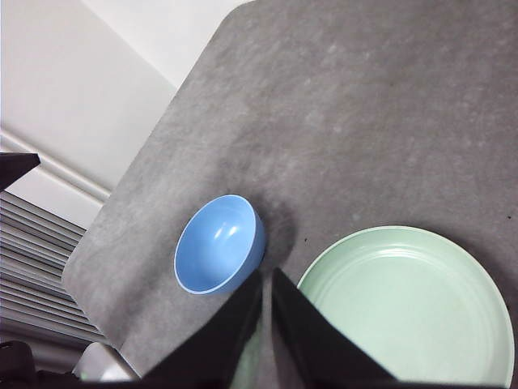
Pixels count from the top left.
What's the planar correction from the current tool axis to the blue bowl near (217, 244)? It's 69 mm left and 183 mm down in the gripper's frame.
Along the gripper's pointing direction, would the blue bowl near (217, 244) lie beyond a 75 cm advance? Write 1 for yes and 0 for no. 0
